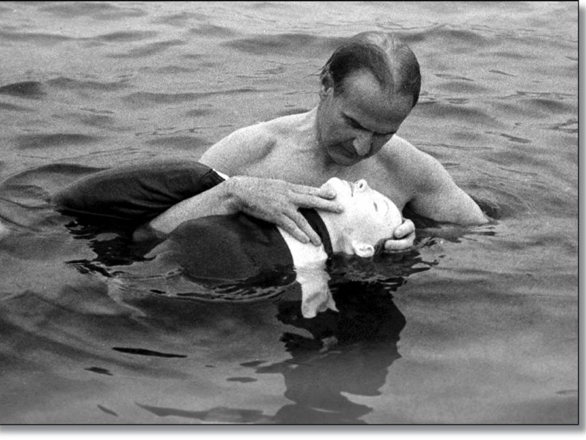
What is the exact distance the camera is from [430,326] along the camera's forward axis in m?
4.47

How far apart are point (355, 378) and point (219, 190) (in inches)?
47.3

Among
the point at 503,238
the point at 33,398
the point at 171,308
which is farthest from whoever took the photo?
the point at 503,238

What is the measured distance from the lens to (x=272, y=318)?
14.5 feet

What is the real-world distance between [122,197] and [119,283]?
1.66ft

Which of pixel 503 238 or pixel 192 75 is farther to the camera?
pixel 192 75

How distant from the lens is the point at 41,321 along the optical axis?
166 inches

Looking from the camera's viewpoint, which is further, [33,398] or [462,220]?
[462,220]

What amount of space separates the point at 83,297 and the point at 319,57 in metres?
5.08

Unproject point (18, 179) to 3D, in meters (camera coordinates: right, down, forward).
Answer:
(-1.66, -0.25, 5.83)

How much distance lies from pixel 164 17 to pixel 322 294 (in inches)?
242

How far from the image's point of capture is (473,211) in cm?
564

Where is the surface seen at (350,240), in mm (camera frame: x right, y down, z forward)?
(274, 98, 4598)

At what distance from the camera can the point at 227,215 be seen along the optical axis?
4582 millimetres

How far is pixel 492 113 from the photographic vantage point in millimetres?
7811

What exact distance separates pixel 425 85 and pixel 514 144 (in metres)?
1.38

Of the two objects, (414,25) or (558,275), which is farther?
(414,25)

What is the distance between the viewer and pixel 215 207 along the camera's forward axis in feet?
15.2

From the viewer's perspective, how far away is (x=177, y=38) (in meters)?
9.22

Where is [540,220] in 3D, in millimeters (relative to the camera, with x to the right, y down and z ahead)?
(1499, 5, 5830)

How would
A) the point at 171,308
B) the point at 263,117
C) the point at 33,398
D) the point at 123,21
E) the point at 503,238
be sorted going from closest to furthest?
the point at 33,398
the point at 171,308
the point at 503,238
the point at 263,117
the point at 123,21

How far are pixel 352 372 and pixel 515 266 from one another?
1471 mm

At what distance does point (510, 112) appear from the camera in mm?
7854
